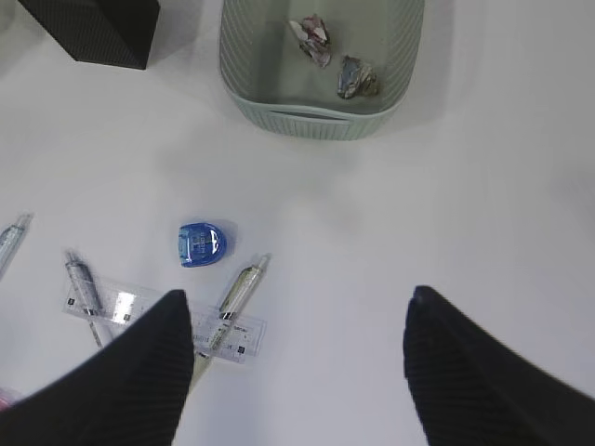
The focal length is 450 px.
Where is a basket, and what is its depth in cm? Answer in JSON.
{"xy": [277, 87], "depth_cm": 43.8}
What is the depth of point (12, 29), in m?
0.46
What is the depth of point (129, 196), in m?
0.42
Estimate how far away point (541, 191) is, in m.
0.41
